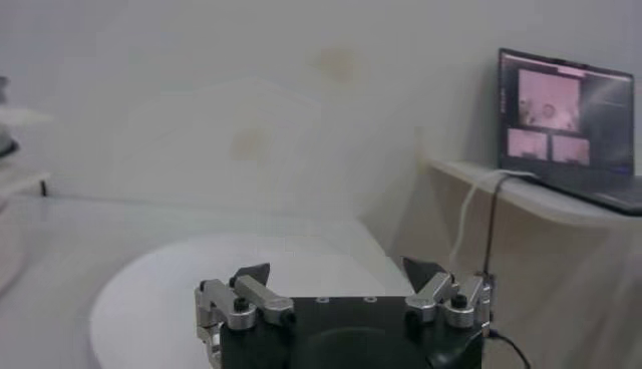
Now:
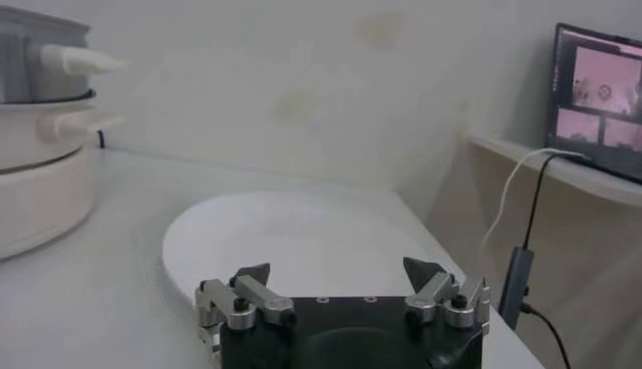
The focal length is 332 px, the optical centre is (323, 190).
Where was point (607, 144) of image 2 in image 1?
[556, 160]
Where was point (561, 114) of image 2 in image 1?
[511, 134]
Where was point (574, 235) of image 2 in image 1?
[537, 248]
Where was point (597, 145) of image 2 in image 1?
[547, 162]
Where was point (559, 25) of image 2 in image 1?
[501, 50]
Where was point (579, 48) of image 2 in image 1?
[521, 71]
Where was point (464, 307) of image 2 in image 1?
on the gripper
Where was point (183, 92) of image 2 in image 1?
[130, 134]
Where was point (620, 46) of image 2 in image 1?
[558, 67]
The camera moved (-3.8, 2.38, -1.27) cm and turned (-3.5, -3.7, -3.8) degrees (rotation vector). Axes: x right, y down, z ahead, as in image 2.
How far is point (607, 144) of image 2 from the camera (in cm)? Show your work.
Same point in image 1: (556, 160)
Lens distortion: small
Without the rotation = (556, 160) rotated by (3.5, 3.7, 3.8) degrees = (593, 155)
Shift in x = 593 - 607 = -14 px
Pixels from centre = 593 - 323 = 270 px
Depth = (focal length * move right - pixels from centre * move ahead) / shift = (332 * (-3.8) - 270 * (-1.27)) / (-14) = (-1261.6 - (-342.9)) / (-14) = -918.7 / (-14) = 65.6 cm
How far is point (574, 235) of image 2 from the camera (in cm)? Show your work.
Same point in image 1: (537, 248)
Lens distortion: small
Without the rotation = (537, 248) rotated by (3.5, 3.7, 3.8) degrees = (562, 245)
Shift in x = 562 - 574 = -12 px
Pixels from centre = 562 - 323 = 239 px
Depth = (focal length * move right - pixels from centre * move ahead) / shift = (332 * (-3.8) - 239 * (-1.27)) / (-12) = (-1261.6 - (-303.53)) / (-12) = -958.07 / (-12) = 79.8 cm
